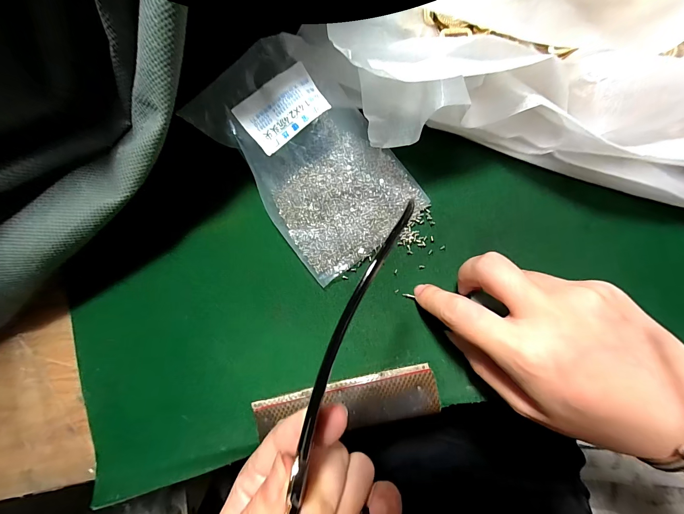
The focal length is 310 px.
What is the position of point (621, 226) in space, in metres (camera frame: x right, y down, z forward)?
(0.191, -0.021, 0.209)

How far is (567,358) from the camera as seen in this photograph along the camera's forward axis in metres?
0.134

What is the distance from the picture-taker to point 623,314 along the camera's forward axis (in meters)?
0.140

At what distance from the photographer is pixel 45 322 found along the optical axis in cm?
20.1

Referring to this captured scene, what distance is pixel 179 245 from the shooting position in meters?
0.204

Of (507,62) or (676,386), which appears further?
(507,62)

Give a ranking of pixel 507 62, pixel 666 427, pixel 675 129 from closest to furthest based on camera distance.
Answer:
pixel 666 427 → pixel 507 62 → pixel 675 129

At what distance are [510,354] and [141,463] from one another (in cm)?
23.2

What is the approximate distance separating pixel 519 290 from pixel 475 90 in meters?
0.123

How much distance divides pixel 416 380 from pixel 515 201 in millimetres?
138

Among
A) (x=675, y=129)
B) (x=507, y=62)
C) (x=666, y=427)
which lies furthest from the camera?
(x=675, y=129)

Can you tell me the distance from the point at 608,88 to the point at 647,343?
12.9 cm

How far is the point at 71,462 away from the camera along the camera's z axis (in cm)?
20.0

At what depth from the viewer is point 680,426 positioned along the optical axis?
0.401ft

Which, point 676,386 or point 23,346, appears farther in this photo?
point 23,346

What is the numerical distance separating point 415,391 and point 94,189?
0.222 m

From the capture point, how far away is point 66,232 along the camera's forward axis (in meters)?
0.161

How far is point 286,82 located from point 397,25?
7.0 cm

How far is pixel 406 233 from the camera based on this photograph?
20.3 cm

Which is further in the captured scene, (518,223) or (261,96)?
(518,223)

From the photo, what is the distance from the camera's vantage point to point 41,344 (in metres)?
0.202

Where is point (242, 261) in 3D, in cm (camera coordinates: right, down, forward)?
(-6.7, 0.3, 20.6)

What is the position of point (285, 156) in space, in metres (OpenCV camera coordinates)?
(-0.034, -0.060, 0.182)
